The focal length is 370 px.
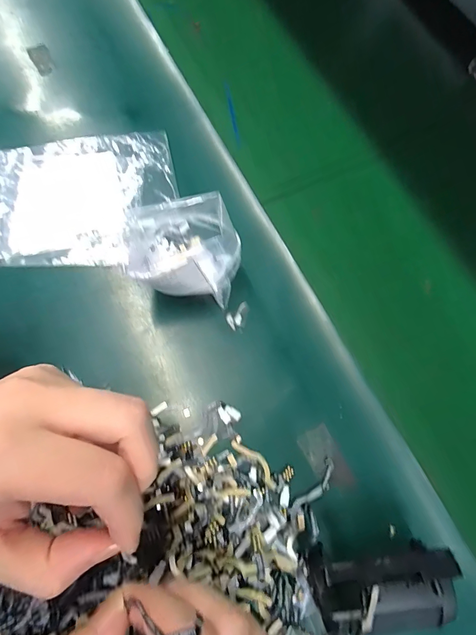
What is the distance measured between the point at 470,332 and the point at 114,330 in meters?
0.517

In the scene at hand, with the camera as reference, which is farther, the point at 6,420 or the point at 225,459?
the point at 225,459

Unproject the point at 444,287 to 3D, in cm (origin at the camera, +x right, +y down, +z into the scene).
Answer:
(31.4, -4.6, 55.9)

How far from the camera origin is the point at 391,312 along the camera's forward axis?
59.4cm

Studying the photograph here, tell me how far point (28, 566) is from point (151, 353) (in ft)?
0.447

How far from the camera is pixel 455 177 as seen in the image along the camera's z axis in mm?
511

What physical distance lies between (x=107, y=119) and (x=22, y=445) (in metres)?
0.289

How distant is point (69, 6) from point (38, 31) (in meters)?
0.040

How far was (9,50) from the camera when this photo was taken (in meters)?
0.337

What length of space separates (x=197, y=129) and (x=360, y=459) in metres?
0.283

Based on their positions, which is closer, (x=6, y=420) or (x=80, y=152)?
(x=6, y=420)

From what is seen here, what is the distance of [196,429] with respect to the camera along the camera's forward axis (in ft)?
0.785

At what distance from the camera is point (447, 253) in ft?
1.802

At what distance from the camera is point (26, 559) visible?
14.0 cm

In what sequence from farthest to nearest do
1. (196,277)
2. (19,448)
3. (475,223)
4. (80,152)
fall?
(475,223) > (80,152) > (196,277) > (19,448)

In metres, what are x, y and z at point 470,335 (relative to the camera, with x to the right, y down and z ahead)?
(0.345, 0.026, 0.544)

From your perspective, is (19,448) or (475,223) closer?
(19,448)

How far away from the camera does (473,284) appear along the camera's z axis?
539 mm

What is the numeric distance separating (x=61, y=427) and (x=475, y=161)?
0.581 m

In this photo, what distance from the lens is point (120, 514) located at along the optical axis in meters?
0.140

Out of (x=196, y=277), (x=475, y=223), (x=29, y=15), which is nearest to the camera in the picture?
(x=196, y=277)

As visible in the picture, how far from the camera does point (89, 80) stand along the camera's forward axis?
13.03 inches

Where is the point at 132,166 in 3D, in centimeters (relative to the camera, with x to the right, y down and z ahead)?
(-8.6, -12.4, 30.0)
